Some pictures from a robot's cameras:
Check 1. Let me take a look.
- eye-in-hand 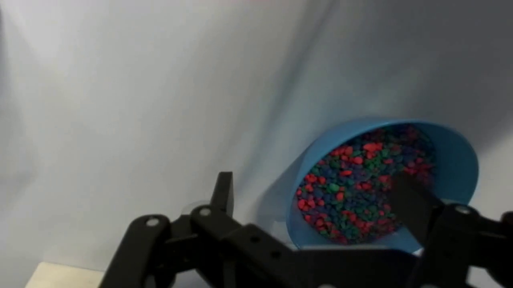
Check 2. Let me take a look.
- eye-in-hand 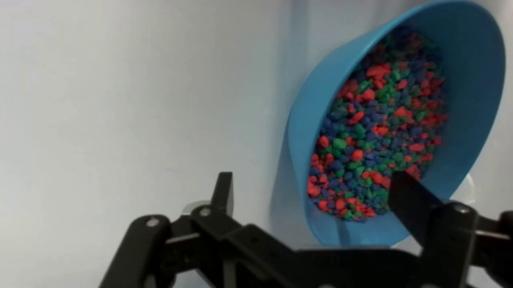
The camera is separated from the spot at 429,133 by 233 mm.
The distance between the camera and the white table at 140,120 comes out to 167 mm.
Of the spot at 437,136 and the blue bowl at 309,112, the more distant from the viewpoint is the spot at 437,136.
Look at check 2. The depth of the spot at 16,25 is 128 mm.
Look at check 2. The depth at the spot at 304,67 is 199 mm.
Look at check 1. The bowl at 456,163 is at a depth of 268 mm.
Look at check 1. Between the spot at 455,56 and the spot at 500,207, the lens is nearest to the spot at 455,56.
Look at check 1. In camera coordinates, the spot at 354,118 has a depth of 281 mm.
